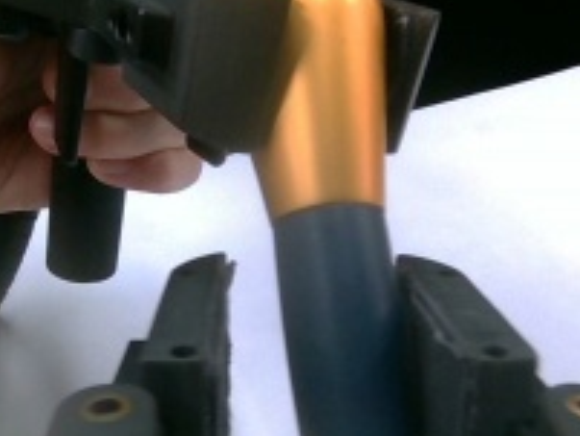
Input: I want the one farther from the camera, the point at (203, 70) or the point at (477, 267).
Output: The point at (477, 267)
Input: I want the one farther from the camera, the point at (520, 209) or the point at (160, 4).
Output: The point at (520, 209)
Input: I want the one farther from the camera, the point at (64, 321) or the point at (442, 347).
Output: The point at (64, 321)
